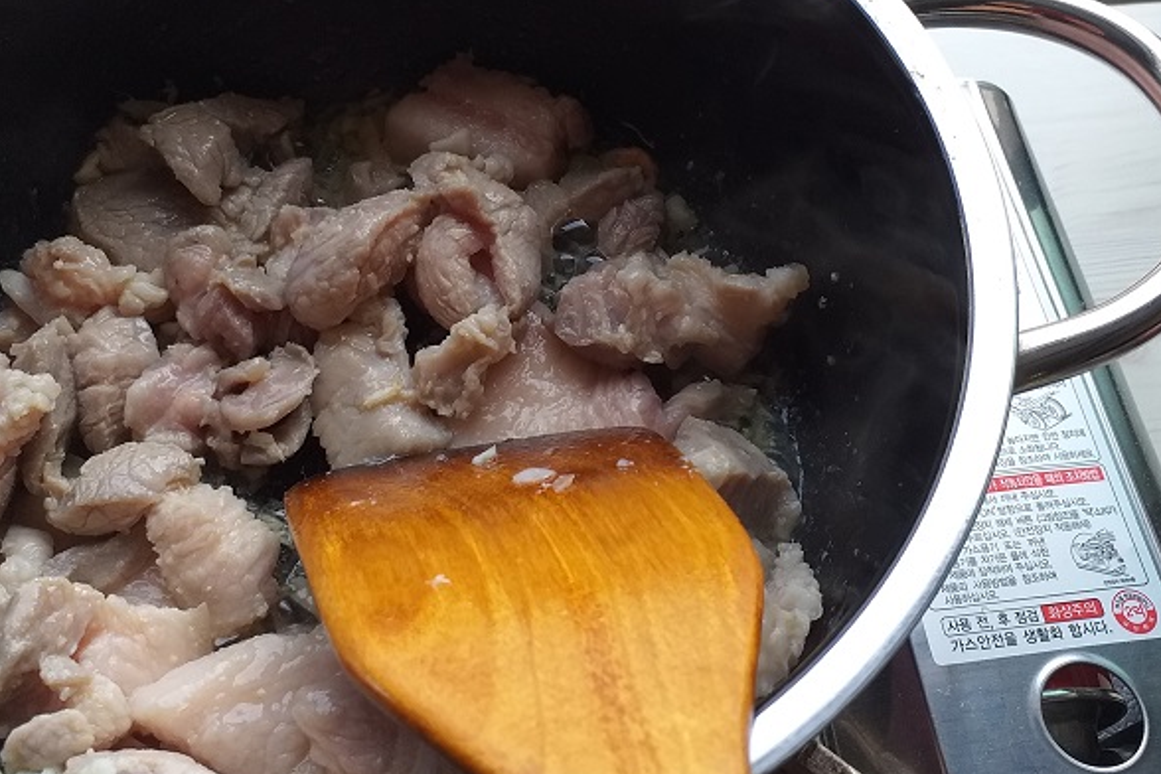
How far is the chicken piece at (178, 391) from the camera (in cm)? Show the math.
Endpoints: (187, 343), (187, 451)
Physical size ≈ 2.8 cm
Size in pixels = 451 - 343 = 108 px
Focal length ≈ 1190 px
Distance = focal length · physical size / size in pixels = 1190 · 2.8 / 108 = 30.9 cm
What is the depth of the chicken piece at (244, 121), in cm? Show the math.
Endpoints: (198, 103), (303, 113)
Physical size ≈ 3.2 cm
Size in pixels = √((303 - 198)² + (113 - 103)²) = 105 px
Distance = focal length · physical size / size in pixels = 1190 · 3.2 / 105 = 36.3 cm
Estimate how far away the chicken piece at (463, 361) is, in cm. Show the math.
Endpoints: (500, 305), (428, 408)
Physical size ≈ 3.3 cm
Size in pixels = √((500 - 428)² + (408 - 305)²) = 126 px
Distance = focal length · physical size / size in pixels = 1190 · 3.3 / 126 = 31.2 cm
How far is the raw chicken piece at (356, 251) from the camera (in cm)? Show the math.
Endpoints: (285, 303), (431, 200)
Physical size ≈ 5.0 cm
Size in pixels = √((431 - 285)² + (303 - 200)²) = 179 px
Distance = focal length · physical size / size in pixels = 1190 · 5.0 / 179 = 33.2 cm
